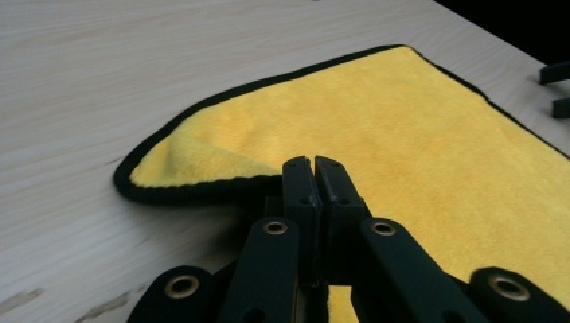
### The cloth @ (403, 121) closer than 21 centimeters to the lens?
No.

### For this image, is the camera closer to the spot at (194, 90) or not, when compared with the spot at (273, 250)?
No.

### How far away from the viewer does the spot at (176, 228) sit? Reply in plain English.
16.4 centimeters.

